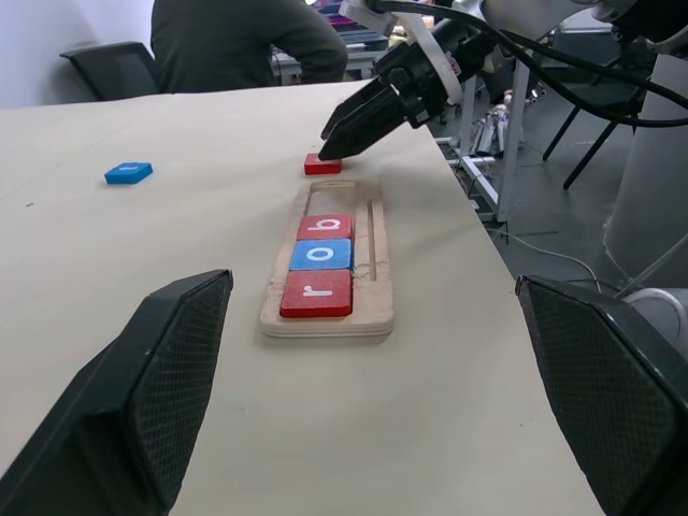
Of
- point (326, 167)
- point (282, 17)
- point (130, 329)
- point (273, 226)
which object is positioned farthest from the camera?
point (282, 17)

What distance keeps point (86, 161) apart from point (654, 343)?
1.612 ft

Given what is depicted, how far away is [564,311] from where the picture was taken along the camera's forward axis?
0.081 metres

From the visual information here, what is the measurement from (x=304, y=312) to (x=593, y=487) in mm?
131

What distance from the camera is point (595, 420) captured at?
0.237 ft

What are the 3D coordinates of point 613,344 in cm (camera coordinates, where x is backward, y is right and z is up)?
(-6.7, 4.4, -1.3)

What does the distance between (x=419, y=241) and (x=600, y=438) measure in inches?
7.12

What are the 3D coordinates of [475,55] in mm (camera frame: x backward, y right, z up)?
(-296, 94, 148)

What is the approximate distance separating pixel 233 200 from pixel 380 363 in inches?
7.59

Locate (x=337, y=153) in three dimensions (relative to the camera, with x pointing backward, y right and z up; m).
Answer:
(-0.332, -0.006, 0.086)

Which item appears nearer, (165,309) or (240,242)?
(165,309)

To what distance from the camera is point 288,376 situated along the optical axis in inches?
6.55

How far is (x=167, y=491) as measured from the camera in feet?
0.220

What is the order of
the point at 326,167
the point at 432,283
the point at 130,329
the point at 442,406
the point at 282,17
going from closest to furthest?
the point at 130,329
the point at 442,406
the point at 432,283
the point at 326,167
the point at 282,17

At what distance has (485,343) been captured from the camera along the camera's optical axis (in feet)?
0.570

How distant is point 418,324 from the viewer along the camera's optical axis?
0.614 feet

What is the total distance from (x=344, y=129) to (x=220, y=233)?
12.5 cm

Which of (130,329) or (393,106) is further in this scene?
(393,106)

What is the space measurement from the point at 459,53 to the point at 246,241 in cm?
19.8

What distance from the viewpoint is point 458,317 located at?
7.42 inches

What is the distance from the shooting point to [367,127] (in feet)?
1.031

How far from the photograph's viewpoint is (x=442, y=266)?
8.80 inches

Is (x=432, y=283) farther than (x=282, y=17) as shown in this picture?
No
